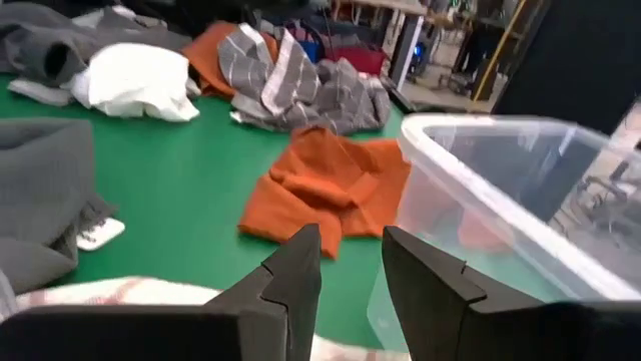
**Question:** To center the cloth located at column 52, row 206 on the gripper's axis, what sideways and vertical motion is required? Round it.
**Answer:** 0.20 meters to the left, 0.04 meters down

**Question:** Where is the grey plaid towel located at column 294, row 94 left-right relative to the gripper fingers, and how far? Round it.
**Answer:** 0.06 meters to the left

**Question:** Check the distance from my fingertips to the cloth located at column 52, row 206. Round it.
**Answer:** 0.23 meters

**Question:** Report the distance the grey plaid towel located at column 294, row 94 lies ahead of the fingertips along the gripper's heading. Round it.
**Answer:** 0.42 meters

